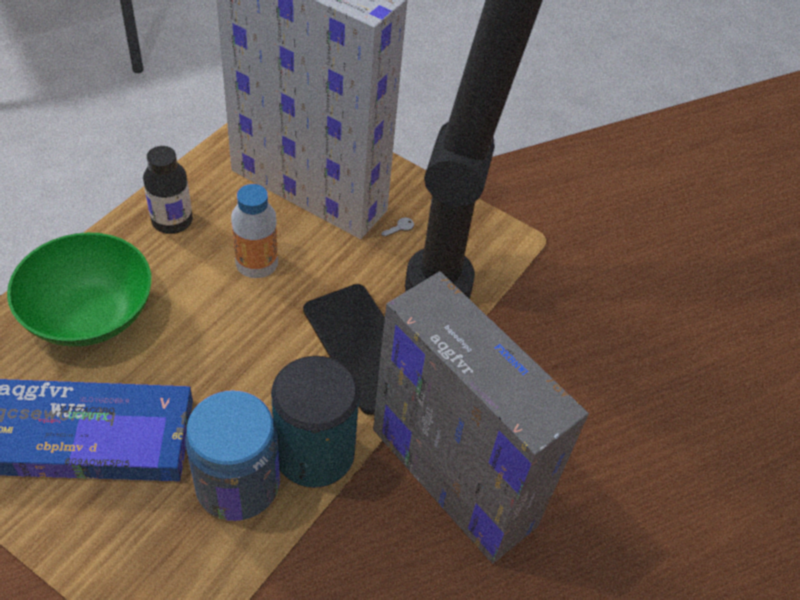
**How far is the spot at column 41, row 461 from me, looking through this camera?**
0.812 m.

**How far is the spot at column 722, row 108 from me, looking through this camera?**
1.228 m.

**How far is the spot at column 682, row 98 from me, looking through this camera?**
2.459 m.

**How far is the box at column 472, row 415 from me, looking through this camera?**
0.707 m.

